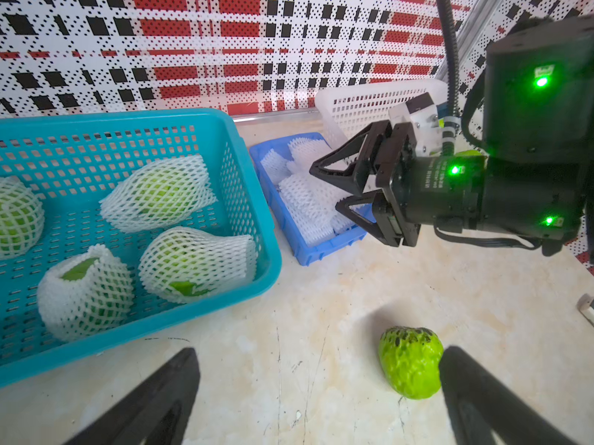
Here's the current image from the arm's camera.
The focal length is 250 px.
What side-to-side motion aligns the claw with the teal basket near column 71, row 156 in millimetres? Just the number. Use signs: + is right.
-303

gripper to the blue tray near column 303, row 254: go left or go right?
left

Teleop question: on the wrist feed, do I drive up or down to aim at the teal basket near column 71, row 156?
up

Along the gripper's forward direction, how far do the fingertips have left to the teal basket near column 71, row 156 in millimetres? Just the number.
244

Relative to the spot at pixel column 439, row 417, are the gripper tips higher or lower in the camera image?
higher

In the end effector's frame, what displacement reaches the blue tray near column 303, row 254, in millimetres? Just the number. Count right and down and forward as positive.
(-20, 104, 221)

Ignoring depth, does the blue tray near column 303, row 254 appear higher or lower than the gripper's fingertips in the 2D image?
higher

